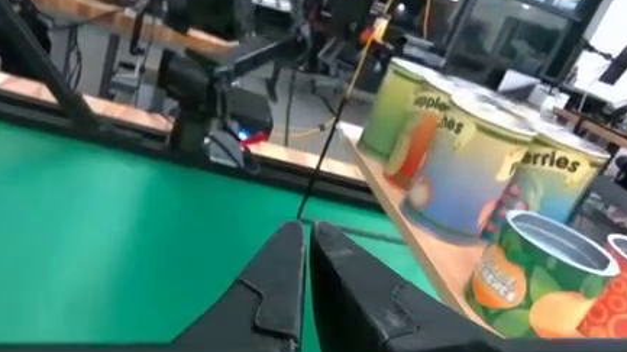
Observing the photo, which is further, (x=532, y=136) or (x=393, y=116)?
(x=393, y=116)

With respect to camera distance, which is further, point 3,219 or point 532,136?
point 3,219

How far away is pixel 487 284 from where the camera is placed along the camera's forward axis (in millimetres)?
287

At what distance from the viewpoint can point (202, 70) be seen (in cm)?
59.8

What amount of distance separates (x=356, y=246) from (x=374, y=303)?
0.075 feet

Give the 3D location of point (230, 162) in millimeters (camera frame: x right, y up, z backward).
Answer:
(-122, 19, -683)

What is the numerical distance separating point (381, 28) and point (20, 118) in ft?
13.242

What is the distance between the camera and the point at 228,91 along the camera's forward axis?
616 millimetres

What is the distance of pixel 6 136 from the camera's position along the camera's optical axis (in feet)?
1.854

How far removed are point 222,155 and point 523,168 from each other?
0.424m

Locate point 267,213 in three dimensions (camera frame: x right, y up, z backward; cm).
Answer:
(-6.3, -5.0, -62.8)

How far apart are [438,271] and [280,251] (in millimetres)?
259

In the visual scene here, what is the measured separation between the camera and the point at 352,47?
4.455 meters

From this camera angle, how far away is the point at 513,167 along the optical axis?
36.2cm

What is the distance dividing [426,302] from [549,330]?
0.242 m

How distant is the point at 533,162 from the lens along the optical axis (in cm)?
37.8

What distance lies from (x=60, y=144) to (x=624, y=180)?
3850 millimetres

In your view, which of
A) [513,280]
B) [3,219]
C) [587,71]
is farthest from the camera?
[587,71]

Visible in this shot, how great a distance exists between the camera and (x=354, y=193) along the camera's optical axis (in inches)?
30.37

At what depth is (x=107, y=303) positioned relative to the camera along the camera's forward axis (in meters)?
0.382

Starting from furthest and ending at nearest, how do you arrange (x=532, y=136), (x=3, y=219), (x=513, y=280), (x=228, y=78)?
(x=228, y=78), (x=3, y=219), (x=532, y=136), (x=513, y=280)

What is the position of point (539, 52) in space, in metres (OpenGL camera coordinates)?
(2.178, 1.197, -4.746)

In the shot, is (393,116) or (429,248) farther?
(393,116)
